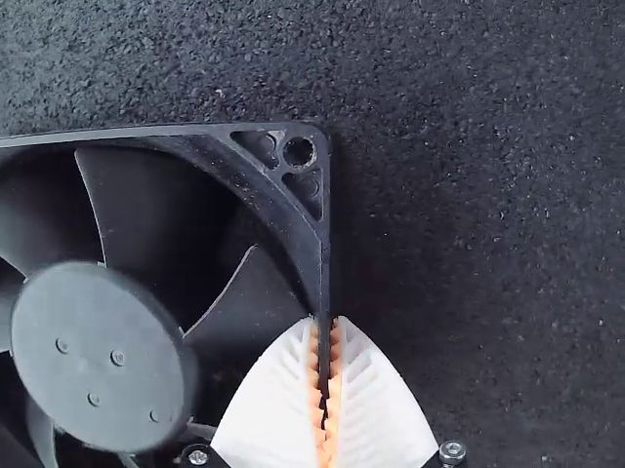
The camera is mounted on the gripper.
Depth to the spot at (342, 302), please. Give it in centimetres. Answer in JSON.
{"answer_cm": 12.3}
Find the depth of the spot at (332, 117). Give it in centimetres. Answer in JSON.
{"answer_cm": 11.3}
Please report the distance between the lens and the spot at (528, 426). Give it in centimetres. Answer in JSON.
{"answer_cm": 12.5}
